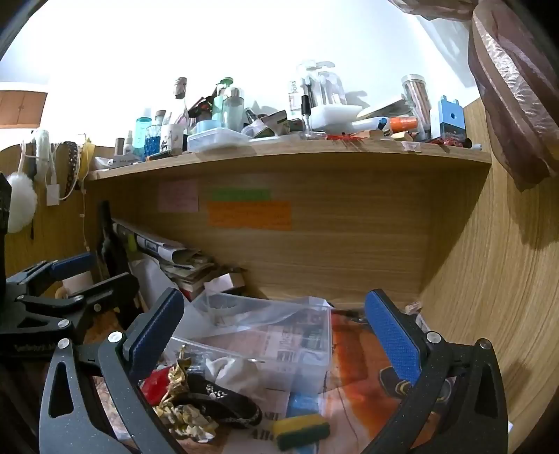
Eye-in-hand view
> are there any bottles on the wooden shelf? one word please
yes
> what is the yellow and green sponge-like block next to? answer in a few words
a clear plastic bin
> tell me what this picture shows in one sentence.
a black gripper with blue-tipped fingers faces a cluttered wooden nook, with bottles and containers on the shelf above and a clear plastic bin, a stack of papers and assorted items below.
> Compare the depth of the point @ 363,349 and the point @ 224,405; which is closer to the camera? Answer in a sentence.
Looking at the point @ 363,349 and the point @ 224,405, the camera sits closer to the point @ 224,405.
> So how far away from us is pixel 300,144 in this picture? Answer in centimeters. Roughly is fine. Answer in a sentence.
Pixel 300,144 lies at roughly 23 centimeters from the camera.
